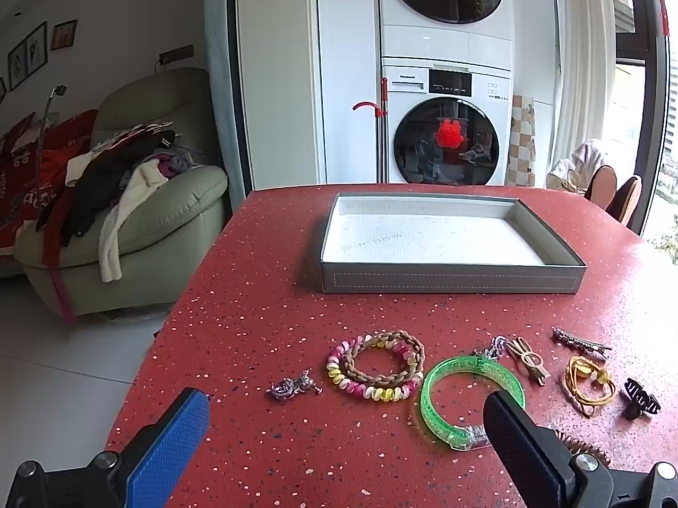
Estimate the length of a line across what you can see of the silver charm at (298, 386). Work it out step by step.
Real size ≈ 3.3 cm
Edge pixels: (271, 397), (314, 381)
Size in pixels = √((314 - 271)² + (397 - 381)²) = 46 px
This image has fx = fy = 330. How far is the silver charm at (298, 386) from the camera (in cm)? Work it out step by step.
Distance = focal length · real size / size in pixels = 330 · 3.3 / 46 = 23.7 cm
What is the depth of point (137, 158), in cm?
96.8
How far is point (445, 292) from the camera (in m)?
0.321
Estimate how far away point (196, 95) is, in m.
1.241
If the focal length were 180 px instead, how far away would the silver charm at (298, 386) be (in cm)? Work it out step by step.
Distance = focal length · real size / size in pixels = 180 · 3.3 / 46 = 12.9 cm
